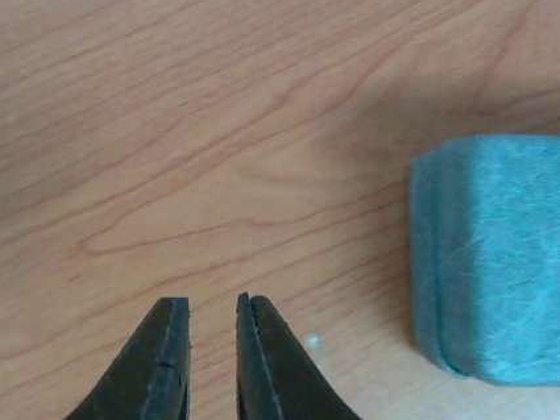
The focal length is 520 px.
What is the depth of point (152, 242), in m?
0.15
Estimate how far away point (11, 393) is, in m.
0.14
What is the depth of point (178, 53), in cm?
16.6
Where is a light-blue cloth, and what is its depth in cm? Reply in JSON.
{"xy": [521, 217], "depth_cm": 13.2}
